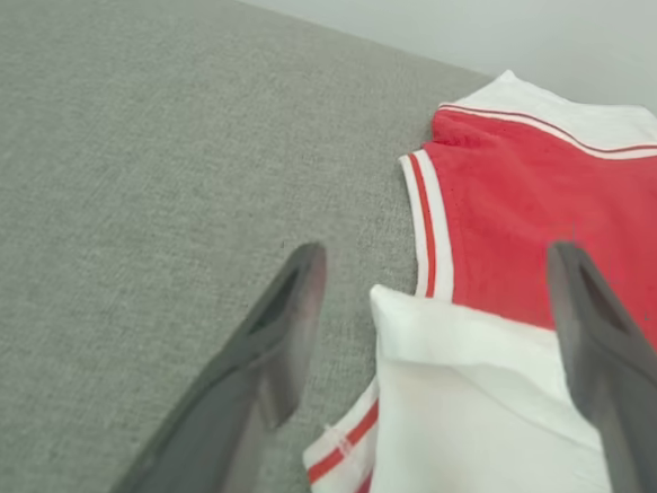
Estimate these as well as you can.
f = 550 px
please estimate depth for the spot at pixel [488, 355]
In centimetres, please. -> 16.9
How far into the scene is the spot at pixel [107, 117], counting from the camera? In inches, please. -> 9.9
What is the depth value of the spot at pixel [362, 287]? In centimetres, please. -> 20.1
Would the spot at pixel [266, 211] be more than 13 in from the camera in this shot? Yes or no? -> no
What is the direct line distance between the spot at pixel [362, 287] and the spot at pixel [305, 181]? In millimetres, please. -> 61
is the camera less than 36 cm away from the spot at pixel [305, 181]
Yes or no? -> yes
